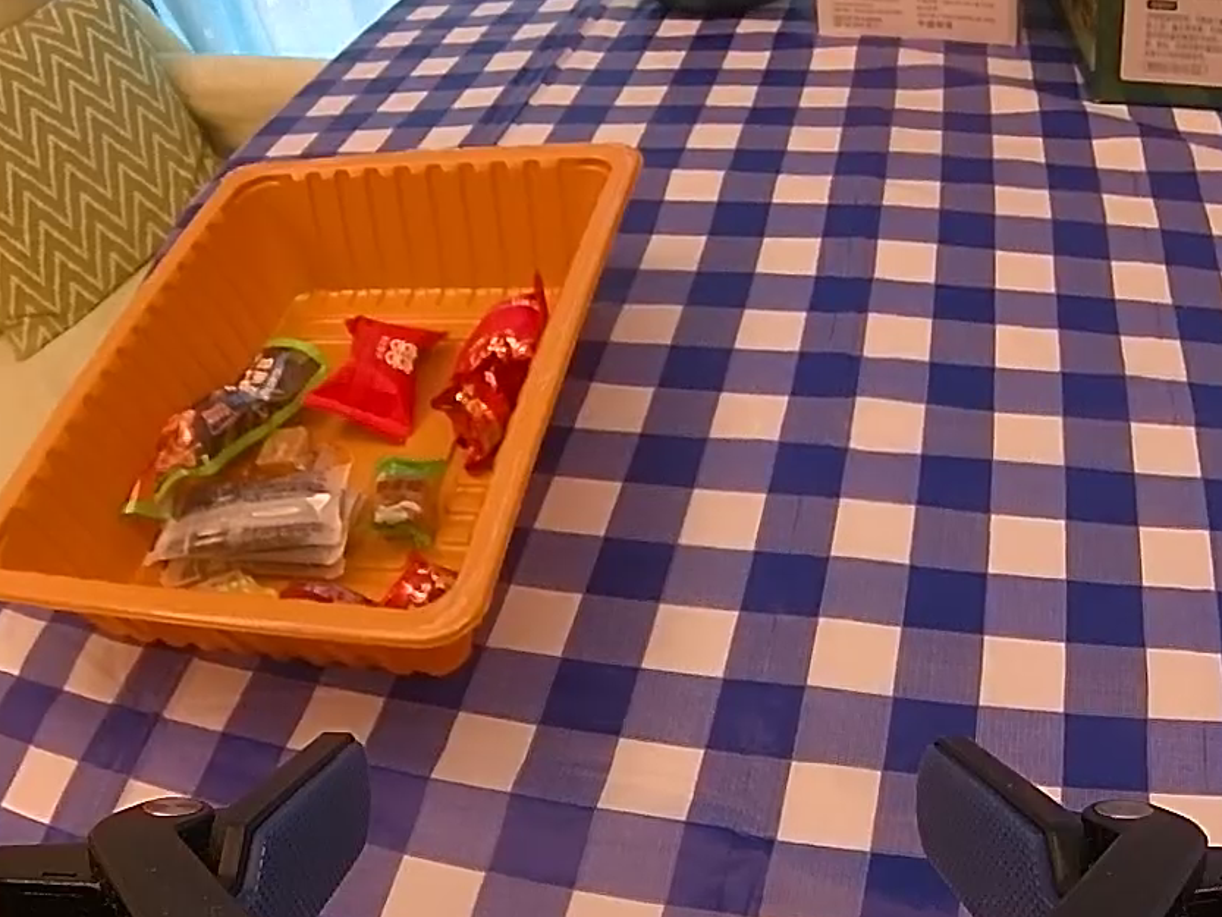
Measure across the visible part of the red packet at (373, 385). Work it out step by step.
Physical size ≈ 5.0 cm
Edge pixels: (355, 426), (401, 323)
Size in the image = √((401 − 355)² + (426 − 323)²) = 113 px
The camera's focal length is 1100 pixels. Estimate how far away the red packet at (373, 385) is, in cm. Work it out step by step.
Depth = focal length × physical size ÷ size in the image = 1100 × 5.0 ÷ 113 = 48.7 cm
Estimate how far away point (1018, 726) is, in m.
0.334
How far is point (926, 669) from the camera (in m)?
0.354
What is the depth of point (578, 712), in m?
0.363
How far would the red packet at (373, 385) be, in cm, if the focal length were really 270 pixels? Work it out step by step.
Depth = focal length × physical size ÷ size in the image = 270 × 5.0 ÷ 113 = 11.9 cm
